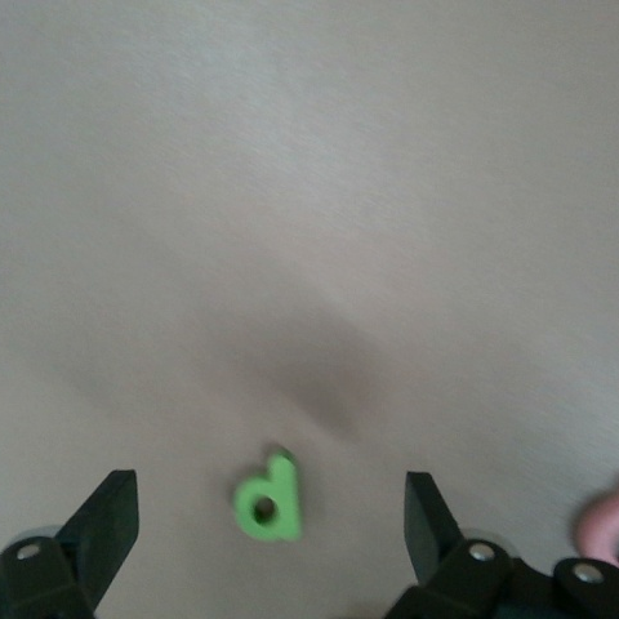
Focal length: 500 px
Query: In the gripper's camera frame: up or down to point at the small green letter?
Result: Down.
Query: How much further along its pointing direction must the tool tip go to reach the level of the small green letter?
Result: About 3.2 cm.
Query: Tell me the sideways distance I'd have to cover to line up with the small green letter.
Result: 0.3 cm left.
